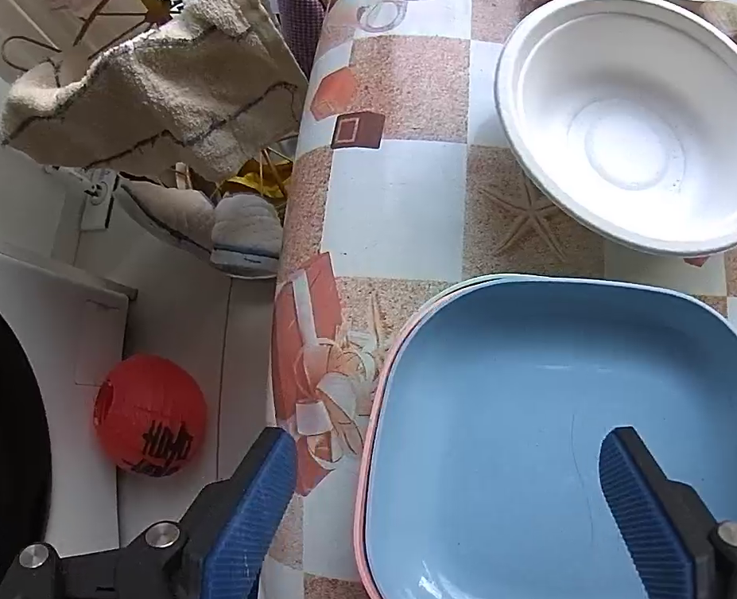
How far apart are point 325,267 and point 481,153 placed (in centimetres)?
8.5

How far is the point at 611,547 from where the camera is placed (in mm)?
147

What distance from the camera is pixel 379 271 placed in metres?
0.203

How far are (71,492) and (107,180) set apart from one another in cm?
61.1

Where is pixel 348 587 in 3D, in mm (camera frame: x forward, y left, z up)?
(180, 12, -120)

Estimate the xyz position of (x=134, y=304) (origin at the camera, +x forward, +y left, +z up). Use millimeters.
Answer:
(834, 436, -7)

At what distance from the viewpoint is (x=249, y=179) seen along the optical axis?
712 millimetres

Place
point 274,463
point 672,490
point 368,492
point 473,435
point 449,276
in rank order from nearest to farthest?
point 672,490
point 274,463
point 368,492
point 473,435
point 449,276

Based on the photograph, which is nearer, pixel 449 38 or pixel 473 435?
pixel 473 435

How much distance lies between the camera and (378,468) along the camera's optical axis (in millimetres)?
163

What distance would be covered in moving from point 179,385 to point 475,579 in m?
0.617

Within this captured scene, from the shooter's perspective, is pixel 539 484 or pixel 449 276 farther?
pixel 449 276

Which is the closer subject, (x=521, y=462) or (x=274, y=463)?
(x=274, y=463)

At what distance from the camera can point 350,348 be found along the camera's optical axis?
0.198 m

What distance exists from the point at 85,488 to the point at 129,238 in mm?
463

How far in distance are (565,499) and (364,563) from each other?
77 mm

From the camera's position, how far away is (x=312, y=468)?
193 millimetres

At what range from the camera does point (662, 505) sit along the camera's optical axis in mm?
70

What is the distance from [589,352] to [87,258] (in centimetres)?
98.4

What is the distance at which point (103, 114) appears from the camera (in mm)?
326

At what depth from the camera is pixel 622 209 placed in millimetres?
192

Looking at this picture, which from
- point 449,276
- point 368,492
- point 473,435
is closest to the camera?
point 368,492

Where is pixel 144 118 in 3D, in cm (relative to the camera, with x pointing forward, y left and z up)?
(34.7, 18.5, 14.3)
